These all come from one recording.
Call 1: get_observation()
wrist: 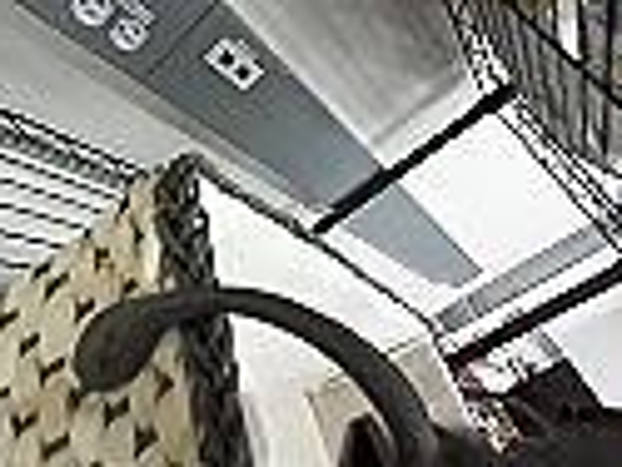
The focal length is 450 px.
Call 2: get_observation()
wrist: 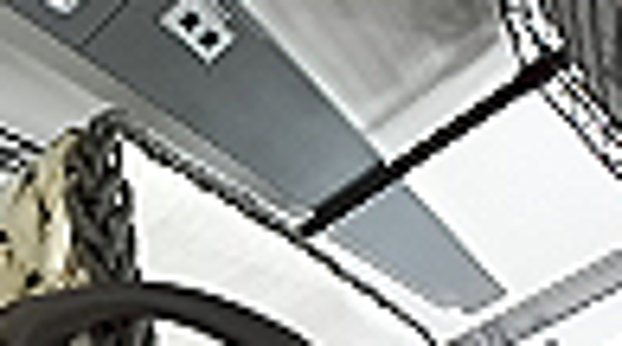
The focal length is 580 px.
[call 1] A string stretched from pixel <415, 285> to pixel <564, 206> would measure 51cm.
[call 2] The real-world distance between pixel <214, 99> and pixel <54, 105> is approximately 16cm.
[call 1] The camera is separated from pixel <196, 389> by 13cm.
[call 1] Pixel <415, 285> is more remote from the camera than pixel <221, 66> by 95cm.
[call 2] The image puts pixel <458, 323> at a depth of 162cm.
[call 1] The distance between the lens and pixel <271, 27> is 54cm.
